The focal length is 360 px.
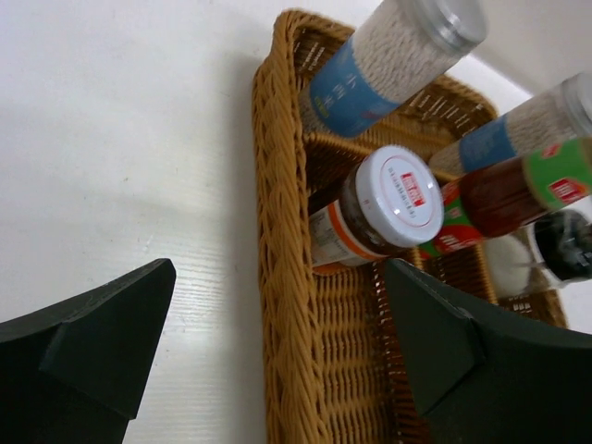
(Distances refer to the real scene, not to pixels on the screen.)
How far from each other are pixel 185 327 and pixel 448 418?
6.65 inches

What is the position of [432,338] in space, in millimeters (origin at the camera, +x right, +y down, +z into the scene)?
(41, 31, 102)

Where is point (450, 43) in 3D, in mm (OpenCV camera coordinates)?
(92, -105, 203)

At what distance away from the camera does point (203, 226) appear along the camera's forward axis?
252 millimetres

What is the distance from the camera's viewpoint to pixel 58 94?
232 mm

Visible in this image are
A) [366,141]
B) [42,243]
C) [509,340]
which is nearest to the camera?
[509,340]

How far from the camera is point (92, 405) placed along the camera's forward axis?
9.0 centimetres

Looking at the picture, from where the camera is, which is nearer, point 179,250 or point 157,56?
point 179,250

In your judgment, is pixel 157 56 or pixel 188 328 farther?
pixel 157 56

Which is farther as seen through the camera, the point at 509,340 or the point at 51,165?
the point at 51,165

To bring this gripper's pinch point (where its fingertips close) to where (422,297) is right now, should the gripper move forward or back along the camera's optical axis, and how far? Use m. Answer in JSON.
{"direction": "back", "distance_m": 0.041}

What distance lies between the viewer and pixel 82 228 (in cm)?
21.3

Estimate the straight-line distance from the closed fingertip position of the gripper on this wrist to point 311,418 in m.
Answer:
0.086

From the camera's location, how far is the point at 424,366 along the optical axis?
10.8cm

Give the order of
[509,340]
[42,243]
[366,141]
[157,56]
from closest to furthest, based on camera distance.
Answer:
[509,340]
[42,243]
[157,56]
[366,141]

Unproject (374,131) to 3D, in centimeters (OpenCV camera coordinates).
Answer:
(8.7, -9.8, 37.1)

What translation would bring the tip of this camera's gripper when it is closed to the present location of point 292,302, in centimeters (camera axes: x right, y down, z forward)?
(0.7, 2.5, 5.0)

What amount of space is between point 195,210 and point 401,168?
0.140 m

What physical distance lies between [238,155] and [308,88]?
0.077 m

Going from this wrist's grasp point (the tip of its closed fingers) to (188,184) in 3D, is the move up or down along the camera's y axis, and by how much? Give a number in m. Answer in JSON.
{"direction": "up", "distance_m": 0.047}

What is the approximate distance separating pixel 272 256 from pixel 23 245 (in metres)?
0.144

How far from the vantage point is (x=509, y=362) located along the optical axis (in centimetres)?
6.6

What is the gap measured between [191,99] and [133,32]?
66mm

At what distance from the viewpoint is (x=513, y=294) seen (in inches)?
13.12

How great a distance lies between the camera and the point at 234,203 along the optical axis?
0.885ft

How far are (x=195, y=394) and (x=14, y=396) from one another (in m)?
0.163

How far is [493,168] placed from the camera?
0.249m
